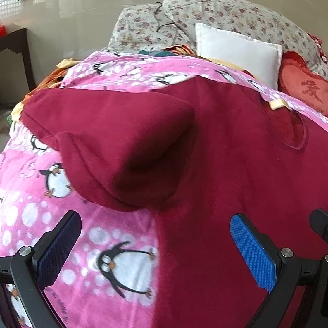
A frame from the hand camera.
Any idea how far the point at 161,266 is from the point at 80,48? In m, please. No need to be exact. 1.43 m.
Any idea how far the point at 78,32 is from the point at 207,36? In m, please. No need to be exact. 0.94 m.
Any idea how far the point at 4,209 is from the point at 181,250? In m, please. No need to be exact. 0.19 m.
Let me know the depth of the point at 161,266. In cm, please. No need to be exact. 14 cm.
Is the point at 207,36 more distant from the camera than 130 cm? Nope.
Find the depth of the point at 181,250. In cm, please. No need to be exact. 15 cm.
